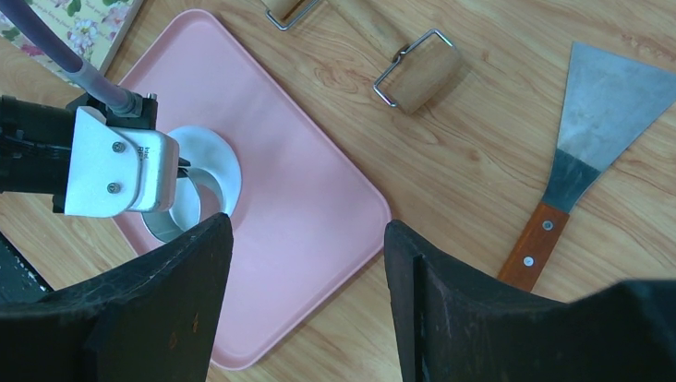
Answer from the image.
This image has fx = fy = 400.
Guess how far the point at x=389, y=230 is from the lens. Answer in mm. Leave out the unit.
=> 137
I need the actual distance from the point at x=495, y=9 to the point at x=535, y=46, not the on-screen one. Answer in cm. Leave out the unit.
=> 4.5
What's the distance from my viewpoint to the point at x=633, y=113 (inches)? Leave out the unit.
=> 11.8
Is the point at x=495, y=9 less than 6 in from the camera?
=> No.
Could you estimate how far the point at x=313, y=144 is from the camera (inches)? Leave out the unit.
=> 14.2
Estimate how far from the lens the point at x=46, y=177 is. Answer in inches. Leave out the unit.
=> 9.0
